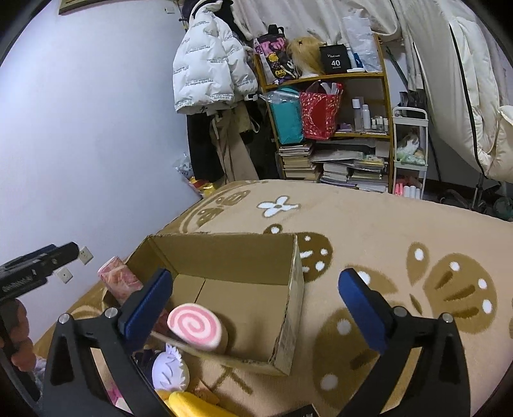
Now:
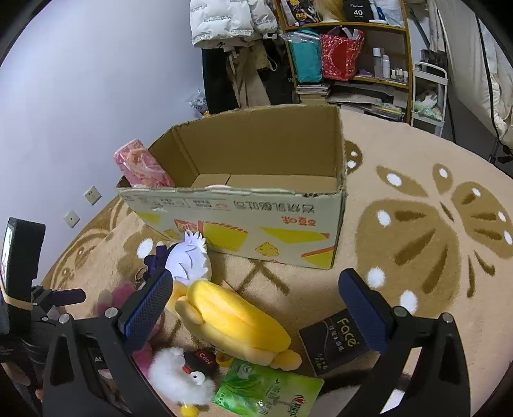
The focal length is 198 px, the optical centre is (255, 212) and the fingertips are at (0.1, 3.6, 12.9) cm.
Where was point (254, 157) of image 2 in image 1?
[224, 269]
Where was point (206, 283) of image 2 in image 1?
[181, 398]
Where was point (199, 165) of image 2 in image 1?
[177, 267]
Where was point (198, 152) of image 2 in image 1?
[174, 258]
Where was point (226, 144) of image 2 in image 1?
[197, 257]
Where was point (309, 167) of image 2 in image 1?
[274, 280]
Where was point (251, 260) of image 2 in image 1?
[222, 366]
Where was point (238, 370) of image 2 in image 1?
out of view
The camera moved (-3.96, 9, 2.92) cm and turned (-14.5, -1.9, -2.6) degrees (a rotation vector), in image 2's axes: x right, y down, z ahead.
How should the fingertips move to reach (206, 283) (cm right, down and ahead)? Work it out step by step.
In image 1: (181, 398)
Lens distortion: too large to triangulate
Estimated depth ≈ 12.7 cm
Right of the camera ≈ -3.4 cm
Down from the camera ≈ 4.9 cm
From the fingertips = (right, down, depth) - fingertips = (-3.4, 4.9, 12.7) - (0.1, 3.6, 12.9) = (-3.5, 1.3, -0.2) cm
Between the fingers? maybe
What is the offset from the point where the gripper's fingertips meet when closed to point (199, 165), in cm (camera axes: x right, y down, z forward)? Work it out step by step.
In image 1: (177, 267)
Lens distortion: too large to triangulate
Estimated depth ≈ 33.0 cm
Right of the camera ≈ -9.9 cm
Down from the camera ≈ -8.3 cm
From the fingertips = (right, down, depth) - fingertips = (-9.9, -8.3, 33.0) - (0.1, 3.6, 12.9) = (-10.0, -11.9, 20.1) cm
Between the fingers? no
